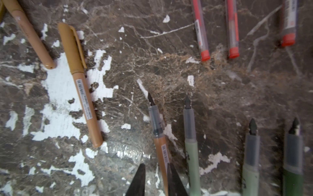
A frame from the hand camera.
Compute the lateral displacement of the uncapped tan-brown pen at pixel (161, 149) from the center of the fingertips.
Approximately 0.5 cm to the right.
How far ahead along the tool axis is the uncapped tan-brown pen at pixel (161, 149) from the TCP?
Approximately 1.5 cm.
